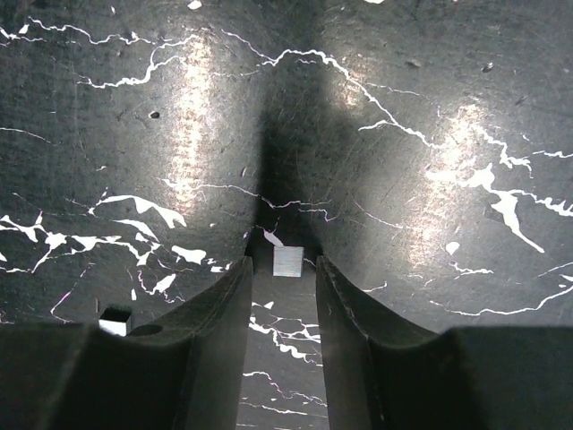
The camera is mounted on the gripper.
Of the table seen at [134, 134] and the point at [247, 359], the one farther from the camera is the point at [247, 359].
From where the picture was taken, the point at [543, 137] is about 12.8 cm away.
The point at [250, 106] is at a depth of 12.6 cm.
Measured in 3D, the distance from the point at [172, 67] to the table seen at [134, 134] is 2.9 cm.
